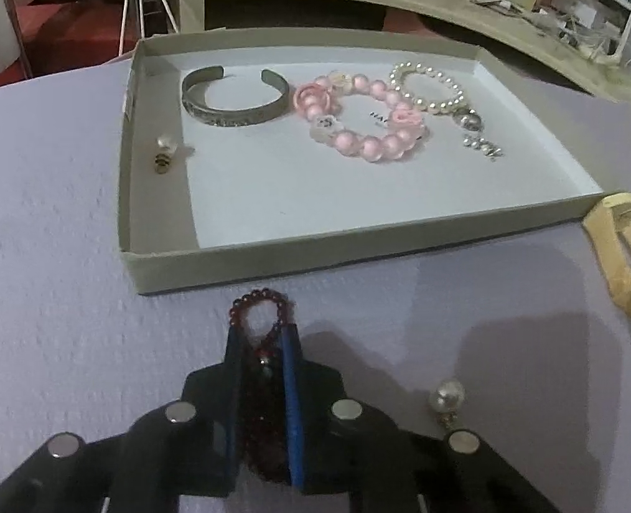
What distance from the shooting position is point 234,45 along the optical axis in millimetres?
238

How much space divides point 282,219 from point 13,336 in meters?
0.125

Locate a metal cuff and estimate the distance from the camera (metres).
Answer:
(233, 103), 0.216 metres

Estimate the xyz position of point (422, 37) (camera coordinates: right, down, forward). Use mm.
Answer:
(96, -183, 278)

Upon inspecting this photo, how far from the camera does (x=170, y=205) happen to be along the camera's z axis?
0.161 meters

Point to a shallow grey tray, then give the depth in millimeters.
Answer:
(389, 243), 151 millimeters

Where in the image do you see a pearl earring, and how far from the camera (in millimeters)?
(448,395), 125 millimeters

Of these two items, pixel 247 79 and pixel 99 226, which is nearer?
pixel 99 226

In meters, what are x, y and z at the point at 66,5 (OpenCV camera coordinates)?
(-0.407, -0.431, 0.440)

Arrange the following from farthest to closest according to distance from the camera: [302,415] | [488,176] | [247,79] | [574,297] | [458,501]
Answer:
1. [247,79]
2. [488,176]
3. [574,297]
4. [302,415]
5. [458,501]

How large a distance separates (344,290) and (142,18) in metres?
0.505

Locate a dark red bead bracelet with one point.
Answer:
[259,297]

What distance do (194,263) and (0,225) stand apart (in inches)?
4.52

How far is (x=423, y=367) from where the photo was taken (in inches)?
5.39

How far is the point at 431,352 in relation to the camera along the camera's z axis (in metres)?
0.141

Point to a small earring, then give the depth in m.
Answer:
[164,152], 0.177 m

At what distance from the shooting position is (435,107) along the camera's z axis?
24.3 centimetres

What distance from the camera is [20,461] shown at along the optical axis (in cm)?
8.7

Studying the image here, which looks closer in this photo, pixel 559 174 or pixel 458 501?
pixel 458 501

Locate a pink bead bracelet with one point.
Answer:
(364, 124)

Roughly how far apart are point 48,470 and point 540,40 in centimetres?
86.7

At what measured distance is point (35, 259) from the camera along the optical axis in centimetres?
13.4

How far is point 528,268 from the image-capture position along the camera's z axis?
0.578 feet
